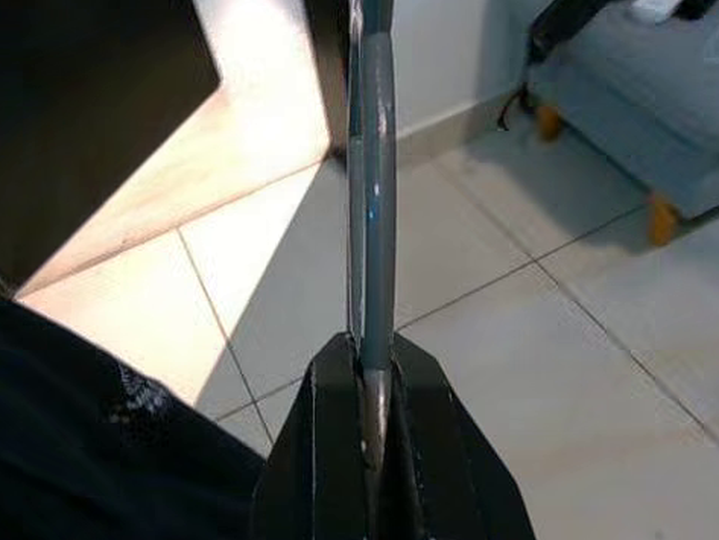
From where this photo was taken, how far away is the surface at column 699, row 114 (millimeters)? Its depth is about 852mm.
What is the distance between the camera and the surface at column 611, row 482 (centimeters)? 85.5cm, roughly.
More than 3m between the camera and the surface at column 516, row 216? No
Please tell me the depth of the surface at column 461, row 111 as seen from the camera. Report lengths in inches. Approximately 47.1in.
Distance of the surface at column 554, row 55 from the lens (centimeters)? It's roughly 109.0cm from the lens.
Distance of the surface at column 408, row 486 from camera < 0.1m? Yes
